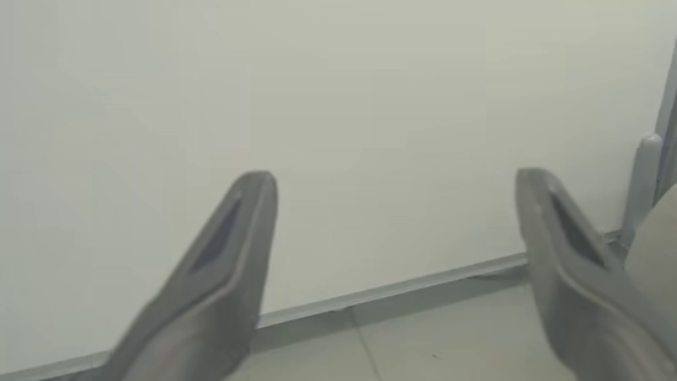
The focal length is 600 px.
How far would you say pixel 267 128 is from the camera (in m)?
0.667

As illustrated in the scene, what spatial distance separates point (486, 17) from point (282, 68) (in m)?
0.247

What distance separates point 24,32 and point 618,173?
2.567ft

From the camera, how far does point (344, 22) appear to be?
63.3cm

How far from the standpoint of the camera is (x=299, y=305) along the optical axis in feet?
2.630

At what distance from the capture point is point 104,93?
0.599 metres

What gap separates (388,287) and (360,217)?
0.422ft

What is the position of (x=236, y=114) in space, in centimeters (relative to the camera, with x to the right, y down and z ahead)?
(-10.5, -8.2, 64.8)

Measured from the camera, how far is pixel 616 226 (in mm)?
926

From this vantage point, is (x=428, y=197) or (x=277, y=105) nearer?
(x=277, y=105)

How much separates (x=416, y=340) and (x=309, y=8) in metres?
0.487

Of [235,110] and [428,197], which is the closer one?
[235,110]

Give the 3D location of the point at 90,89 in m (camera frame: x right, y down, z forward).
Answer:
(-0.234, -0.097, 0.594)

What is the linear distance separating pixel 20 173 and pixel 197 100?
181 millimetres

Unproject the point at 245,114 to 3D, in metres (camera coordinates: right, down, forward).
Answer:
(-0.097, -0.082, 0.650)

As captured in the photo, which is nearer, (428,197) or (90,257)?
(90,257)

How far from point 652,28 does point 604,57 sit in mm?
83

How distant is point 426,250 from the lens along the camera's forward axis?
82.5 centimetres

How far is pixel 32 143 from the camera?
603 mm

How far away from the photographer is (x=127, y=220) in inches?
26.42

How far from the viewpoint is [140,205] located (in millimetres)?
668
